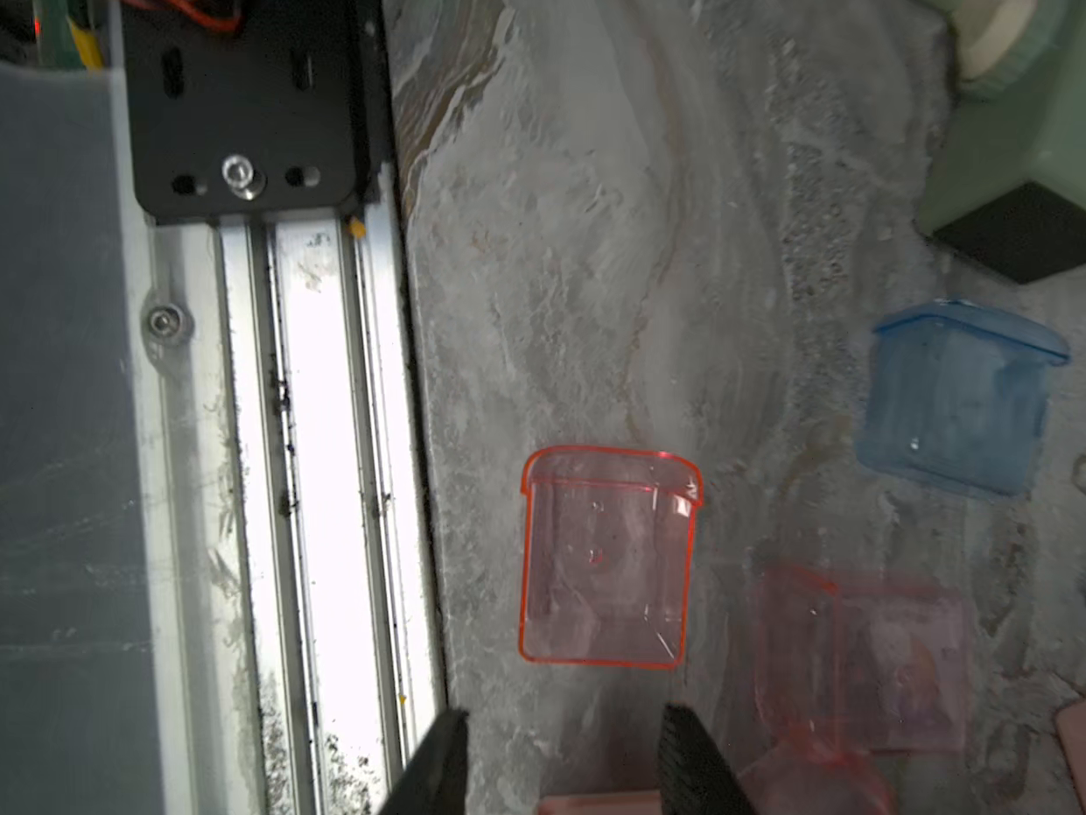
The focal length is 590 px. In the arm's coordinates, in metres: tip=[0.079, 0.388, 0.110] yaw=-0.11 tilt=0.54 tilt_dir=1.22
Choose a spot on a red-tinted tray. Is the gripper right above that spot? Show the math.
Red-tinted tray: at (608, 556)
Where the gripper would land: (529, 590)
Gap right in the picture ≈ 0.027 m
Gap up in the picture ≈ 0.010 m
Picture right, in the arm's axes = (cos(yaw), sin(yaw)) = (cos(-0.11), sin(-0.11)) = (0.994, -0.110)
Picture up, in the arm's axes = (-sin(yaw), cos(yaw)) = (0.110, 0.994)
Move = gap right × picture right + gap up × picture up = 0.027 × (0.994, -0.110) + 0.010 × (0.110, 0.994) = (0.028, 0.007) m
Target = tip + move = (0.079, 0.388) + (0.028, 0.007) = (0.107, 0.395) m
Length of the move = √(0.028² + 0.007²) = 0.029 m
Lined up (within 0.02 m)? 0.029 ≥ 0.02, so no
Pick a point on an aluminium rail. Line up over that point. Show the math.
Aluminium rail: at (303, 441)
Where the gripper would land: (529, 590)
Gap right in the picture ≈ -0.076 m
Gap up in the picture ≈ 0.046 m
Picture right, in the arm's axes = (cos(yaw), sin(yaw)) = (cos(-0.11), sin(-0.11)) = (0.994, -0.110)
Picture up, in the arm's axes = (-sin(yaw), cos(yaw)) = (0.110, 0.994)
Move = gap right × picture right + gap up × picture up = -0.076 × (0.994, -0.110) + 0.046 × (0.110, 0.994) = (-0.070, 0.054) m
Target = tip + move = (0.079, 0.388) + (-0.070, 0.054) = (0.009, 0.442) m
Length of the move = √((-0.070)² + 0.054²) = 0.088 m
Lined up before moving (within 0.02 m)? 0.088 ≥ 0.02, so no
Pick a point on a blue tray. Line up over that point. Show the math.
Blue tray: at (958, 396)
Where the gripper would land: (529, 590)
Gap right in the picture ≈ 0.143 m
Gap up in the picture ≈ 0.063 m
Picture right, in the arm's axes = (cos(yaw), sin(yaw)) = (cos(-0.11), sin(-0.11)) = (0.994, -0.110)
Picture up, in the arm's axes = (-sin(yaw), cos(yaw)) = (0.110, 0.994)
Move = gap right × picture right + gap up × picture up = 0.143 × (0.994, -0.110) + 0.063 × (0.110, 0.994) = (0.149, 0.047) m
Target = tip + move = (0.079, 0.388) + (0.149, 0.047) = (0.228, 0.435) m
Length of the move = √(0.149² + 0.047²) = 0.156 m
Lined up before moving (within 0.02 m)? 0.156 ≥ 0.02, so no
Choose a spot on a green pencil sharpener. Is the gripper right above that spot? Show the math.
Green pencil sharpener: at (1084, 99)
Where the gripper would land: (529, 590)
Gap right in the picture ≈ 0.159 m
Gap up in the picture ≈ 0.143 m
Picture right, in the arm's axes = (cos(yaw), sin(yaw)) = (cos(-0.11), sin(-0.11)) = (0.994, -0.110)
Picture up, in the arm's axes = (-sin(yaw), cos(yaw)) = (0.110, 0.994)
Move = gap right × picture right + gap up × picture up = 0.159 × (0.994, -0.110) + 0.143 × (0.110, 0.994) = (0.174, 0.125) m
Target = tip + move = (0.079, 0.388) + (0.174, 0.125) = (0.253, 0.513) m
Length of the move = √(0.174² + 0.125²) = 0.214 m
Lined up (within 0.02 m)? 0.214 ≥ 0.02, so no
